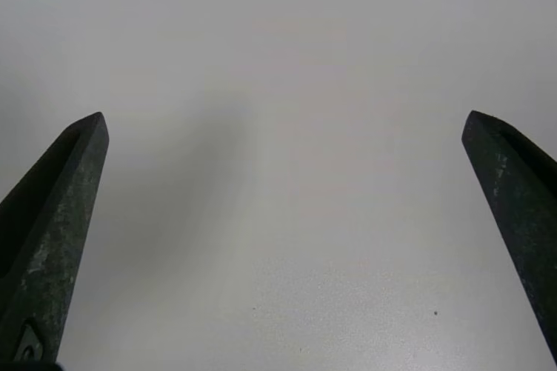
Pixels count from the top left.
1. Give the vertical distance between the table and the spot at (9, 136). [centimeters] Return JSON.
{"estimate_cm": 0.0}
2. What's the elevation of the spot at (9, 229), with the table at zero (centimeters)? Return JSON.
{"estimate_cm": 14.8}
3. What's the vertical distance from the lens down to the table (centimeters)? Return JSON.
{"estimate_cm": 23.5}
